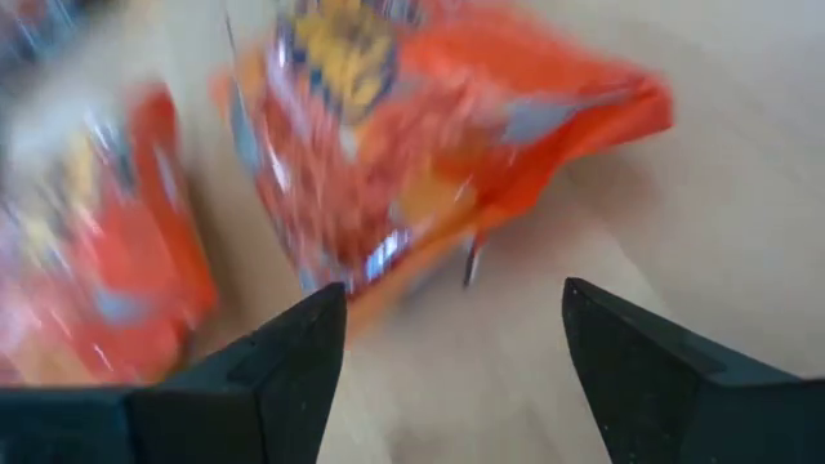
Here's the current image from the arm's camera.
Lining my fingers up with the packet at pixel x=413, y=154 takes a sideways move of 0.4 inches to the left.
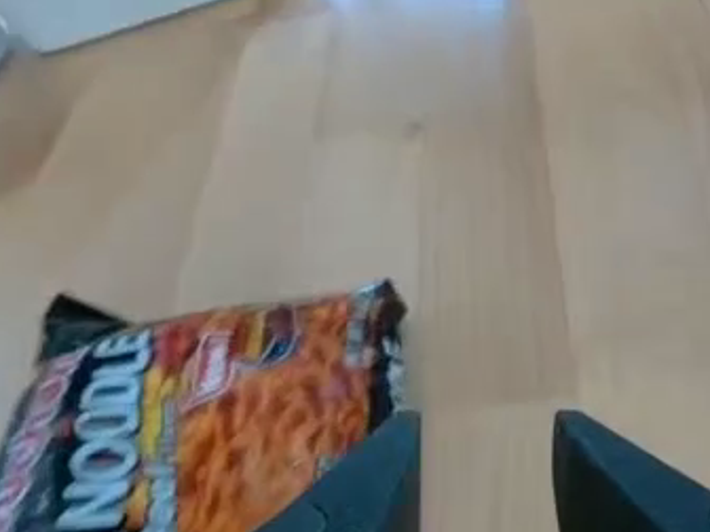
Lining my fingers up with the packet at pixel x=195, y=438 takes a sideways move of 2.6 inches to the left.
